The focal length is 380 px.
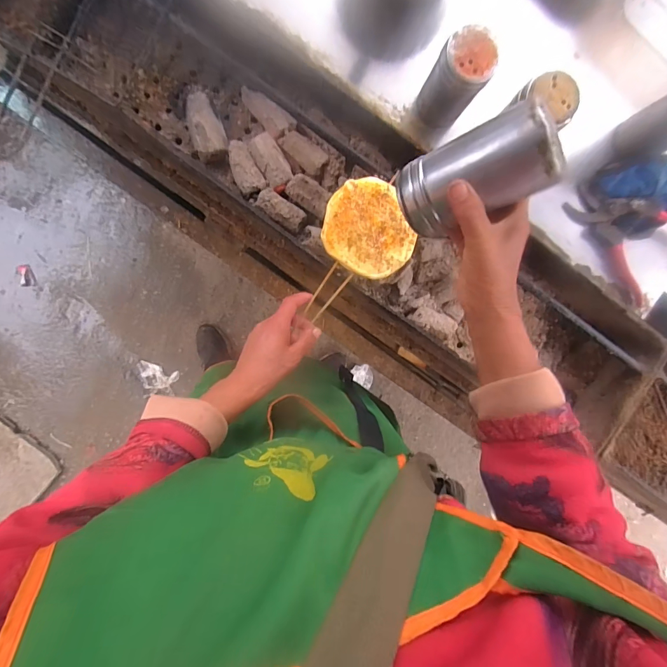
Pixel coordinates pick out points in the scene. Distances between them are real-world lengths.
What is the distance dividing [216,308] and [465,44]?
101.1 centimetres

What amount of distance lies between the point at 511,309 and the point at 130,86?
606mm

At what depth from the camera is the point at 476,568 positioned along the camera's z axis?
0.649ft

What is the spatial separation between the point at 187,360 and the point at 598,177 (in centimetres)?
115.7

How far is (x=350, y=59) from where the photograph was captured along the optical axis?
55.2 centimetres

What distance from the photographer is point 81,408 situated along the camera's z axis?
4.040 ft

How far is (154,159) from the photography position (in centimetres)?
65.0

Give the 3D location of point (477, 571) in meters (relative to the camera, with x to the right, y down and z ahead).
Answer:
(0.074, 0.123, 0.196)

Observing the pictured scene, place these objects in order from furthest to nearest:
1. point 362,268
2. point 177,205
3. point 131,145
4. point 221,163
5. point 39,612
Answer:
point 177,205 → point 131,145 → point 221,163 → point 362,268 → point 39,612

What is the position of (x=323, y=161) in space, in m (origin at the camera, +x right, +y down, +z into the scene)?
(-0.014, -0.244, 0.546)

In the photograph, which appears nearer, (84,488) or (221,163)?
(84,488)

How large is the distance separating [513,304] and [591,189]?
0.330m

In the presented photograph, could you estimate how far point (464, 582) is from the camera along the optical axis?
193 millimetres

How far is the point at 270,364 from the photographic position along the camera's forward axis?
43.2 centimetres

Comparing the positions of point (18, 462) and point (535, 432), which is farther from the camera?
point (18, 462)

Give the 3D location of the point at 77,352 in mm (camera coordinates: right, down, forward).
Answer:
(-818, 61, 1220)

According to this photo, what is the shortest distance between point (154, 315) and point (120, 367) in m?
0.209

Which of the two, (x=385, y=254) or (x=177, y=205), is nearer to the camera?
(x=385, y=254)

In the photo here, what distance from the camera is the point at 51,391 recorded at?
1209 millimetres

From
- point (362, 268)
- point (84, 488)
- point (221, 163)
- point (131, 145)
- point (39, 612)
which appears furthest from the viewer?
point (131, 145)

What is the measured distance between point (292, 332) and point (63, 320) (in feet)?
3.484

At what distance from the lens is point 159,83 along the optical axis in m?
0.560

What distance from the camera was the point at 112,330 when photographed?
1224 millimetres
